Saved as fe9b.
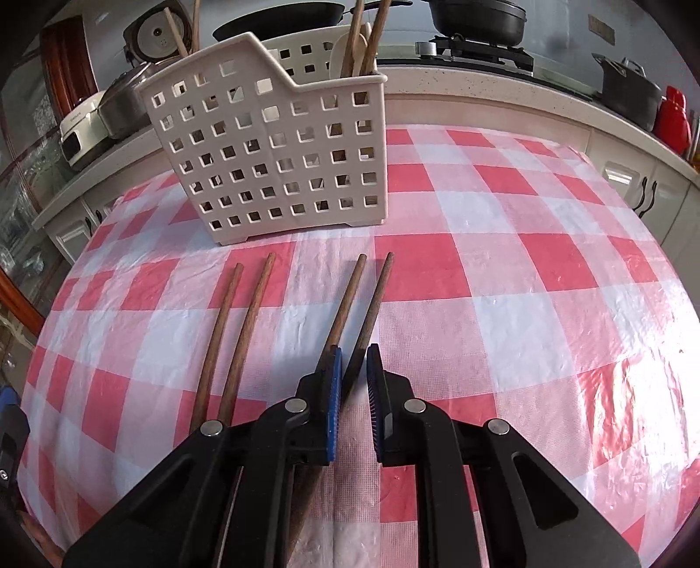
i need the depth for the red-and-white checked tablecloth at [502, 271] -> 158 millimeters
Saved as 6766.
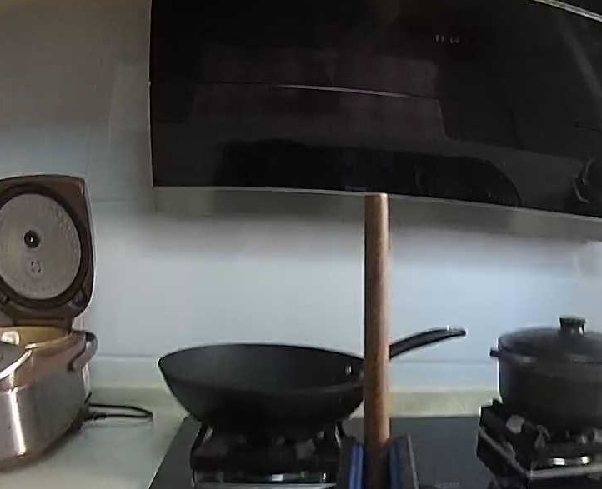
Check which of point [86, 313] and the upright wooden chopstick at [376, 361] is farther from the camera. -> Point [86, 313]
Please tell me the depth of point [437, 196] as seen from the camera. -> 886 millimeters
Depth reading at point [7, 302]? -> 887 millimeters
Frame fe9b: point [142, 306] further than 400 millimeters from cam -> No
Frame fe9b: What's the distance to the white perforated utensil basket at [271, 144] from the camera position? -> 141 millimeters
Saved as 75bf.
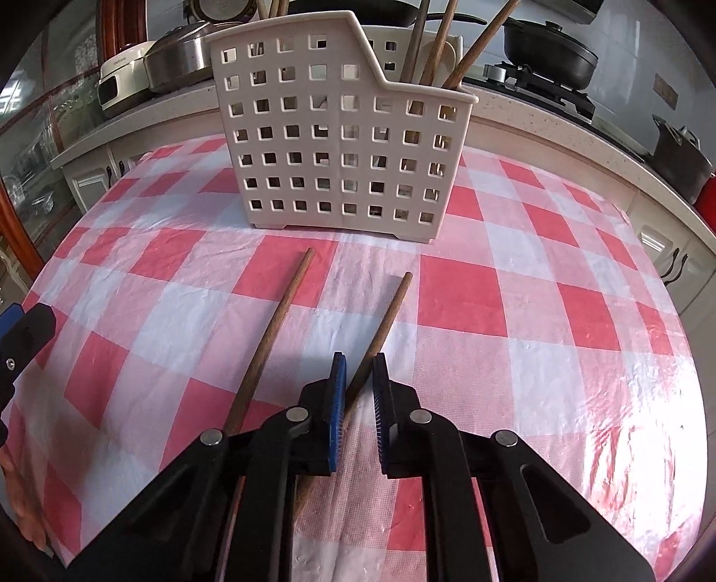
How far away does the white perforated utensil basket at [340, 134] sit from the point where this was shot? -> 135 millimeters
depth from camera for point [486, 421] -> 116 millimeters
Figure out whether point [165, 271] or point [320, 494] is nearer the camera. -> Point [320, 494]
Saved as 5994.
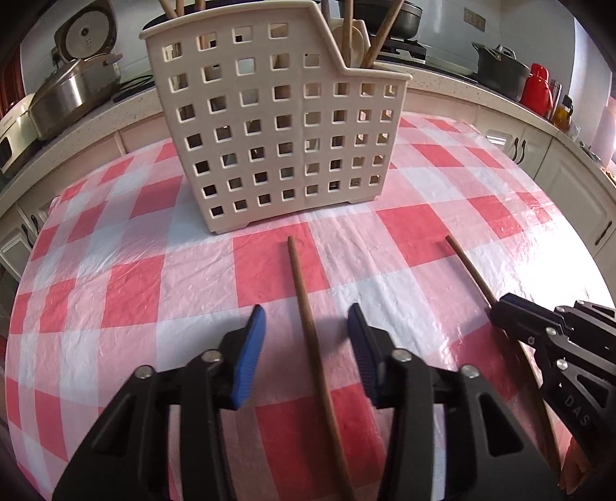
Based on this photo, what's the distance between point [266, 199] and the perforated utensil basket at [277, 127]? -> 53 millimeters
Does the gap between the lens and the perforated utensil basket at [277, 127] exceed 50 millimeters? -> Yes
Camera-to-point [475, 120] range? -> 401 millimeters
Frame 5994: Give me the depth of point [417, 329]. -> 124 millimeters
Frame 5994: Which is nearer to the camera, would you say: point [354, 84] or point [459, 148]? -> Point [354, 84]
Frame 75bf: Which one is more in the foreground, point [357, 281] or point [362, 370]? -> Point [362, 370]
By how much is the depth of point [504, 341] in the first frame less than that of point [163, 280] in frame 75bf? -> 37 millimeters
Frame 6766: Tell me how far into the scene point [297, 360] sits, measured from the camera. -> 816 millimeters
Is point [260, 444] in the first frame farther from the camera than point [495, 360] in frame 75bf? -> No
